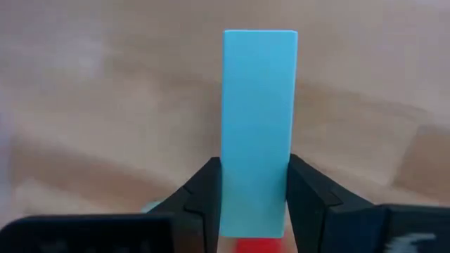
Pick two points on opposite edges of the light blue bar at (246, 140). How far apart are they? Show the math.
True size ≈ 2.8 cm
Edge pixels: (221, 140), (291, 141)
Size in pixels = √((291 − 221)² + (141 − 140)²) = 70 px
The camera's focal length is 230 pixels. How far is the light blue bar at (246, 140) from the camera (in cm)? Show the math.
Depth = focal length × true size / size in pixels = 230 × 2.8 / 70 = 9.2 cm
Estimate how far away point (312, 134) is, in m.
0.13
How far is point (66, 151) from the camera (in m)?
0.17
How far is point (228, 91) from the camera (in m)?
0.09
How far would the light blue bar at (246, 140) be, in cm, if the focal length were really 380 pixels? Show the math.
Depth = focal length × true size / size in pixels = 380 × 2.8 / 70 = 15.2 cm
